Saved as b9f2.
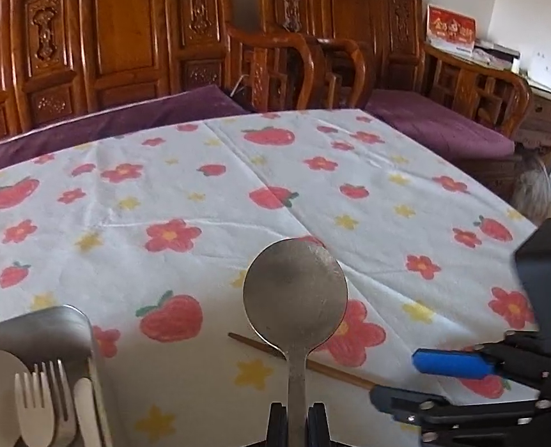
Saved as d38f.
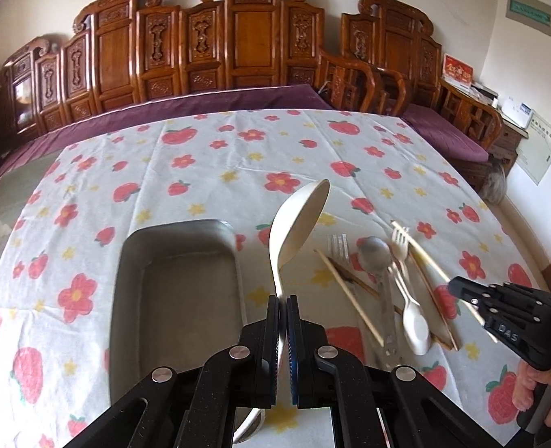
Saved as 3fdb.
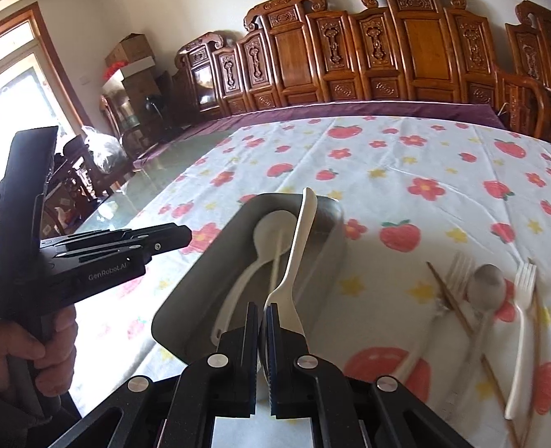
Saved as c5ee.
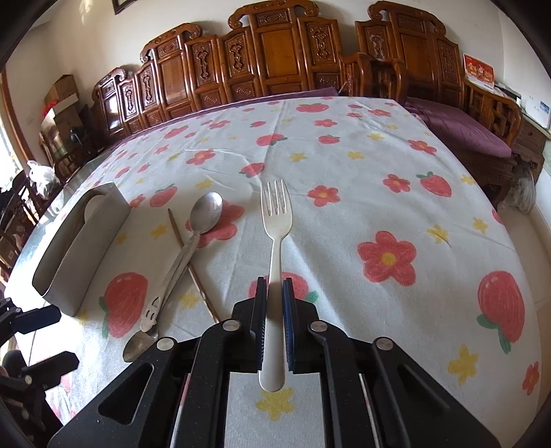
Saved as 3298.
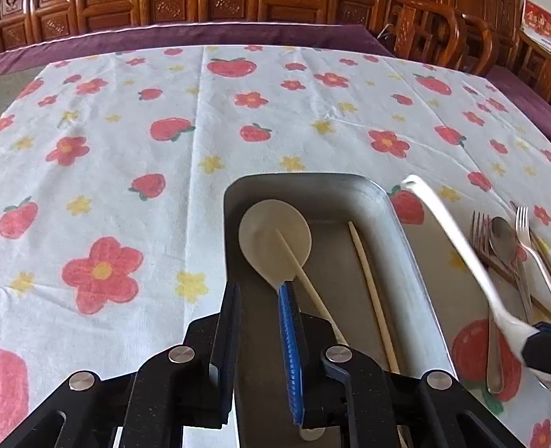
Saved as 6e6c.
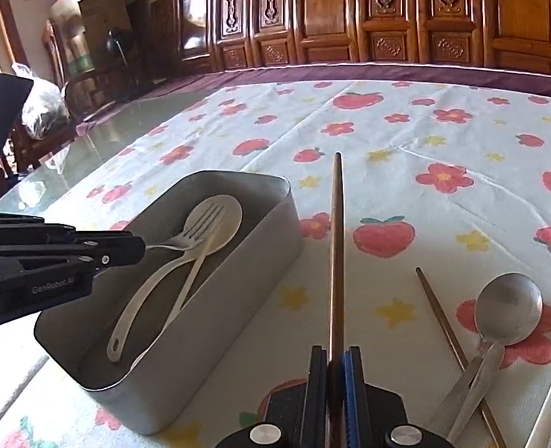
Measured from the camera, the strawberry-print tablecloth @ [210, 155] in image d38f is 44 centimetres away.
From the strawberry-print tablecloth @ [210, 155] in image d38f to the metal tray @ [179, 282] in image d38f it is 26 centimetres.
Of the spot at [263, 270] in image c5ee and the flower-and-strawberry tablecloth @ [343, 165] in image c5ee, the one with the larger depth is the flower-and-strawberry tablecloth @ [343, 165] in image c5ee.
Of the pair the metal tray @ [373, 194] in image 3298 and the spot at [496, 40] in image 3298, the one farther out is the spot at [496, 40] in image 3298.
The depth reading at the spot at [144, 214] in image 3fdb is 52 centimetres.
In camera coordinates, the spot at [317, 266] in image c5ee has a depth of 17 centimetres.
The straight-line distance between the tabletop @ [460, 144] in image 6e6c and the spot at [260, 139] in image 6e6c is 26 centimetres.
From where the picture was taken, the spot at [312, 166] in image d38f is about 43 centimetres away.
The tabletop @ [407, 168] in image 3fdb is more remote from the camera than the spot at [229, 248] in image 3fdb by 8 centimetres.
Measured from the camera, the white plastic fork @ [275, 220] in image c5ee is 17 centimetres away.
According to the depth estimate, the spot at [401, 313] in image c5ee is 13 centimetres from the camera.
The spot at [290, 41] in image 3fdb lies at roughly 112 centimetres from the camera.
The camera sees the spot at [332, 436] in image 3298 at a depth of 17 centimetres.
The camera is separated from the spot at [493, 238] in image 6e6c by 26 centimetres.
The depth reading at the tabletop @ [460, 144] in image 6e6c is 39 centimetres.
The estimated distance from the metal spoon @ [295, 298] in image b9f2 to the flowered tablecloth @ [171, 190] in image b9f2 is 33 centimetres.
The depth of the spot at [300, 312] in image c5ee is 9 centimetres.
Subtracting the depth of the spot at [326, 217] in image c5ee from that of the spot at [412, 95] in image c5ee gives 62 centimetres.
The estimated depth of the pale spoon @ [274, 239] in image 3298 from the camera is 24 centimetres.
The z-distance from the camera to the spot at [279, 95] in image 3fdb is 134 centimetres.
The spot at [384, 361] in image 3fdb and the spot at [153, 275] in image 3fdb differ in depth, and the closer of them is the spot at [384, 361] in image 3fdb.
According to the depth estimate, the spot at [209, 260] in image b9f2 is 34 centimetres from the camera.
